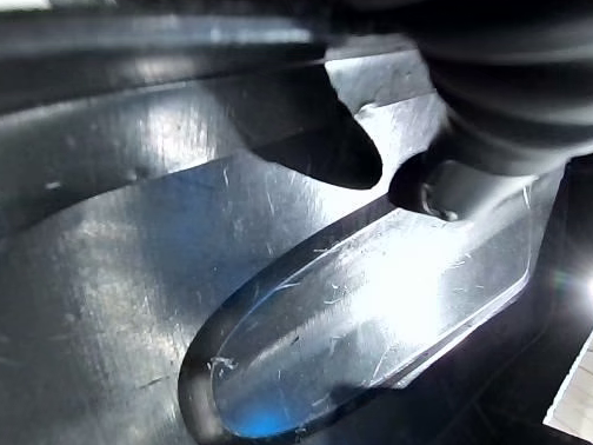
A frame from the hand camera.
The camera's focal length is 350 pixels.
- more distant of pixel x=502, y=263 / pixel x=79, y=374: Pixel x=502, y=263.
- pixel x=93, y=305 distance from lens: 11.8cm.
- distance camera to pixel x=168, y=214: 6.9cm.
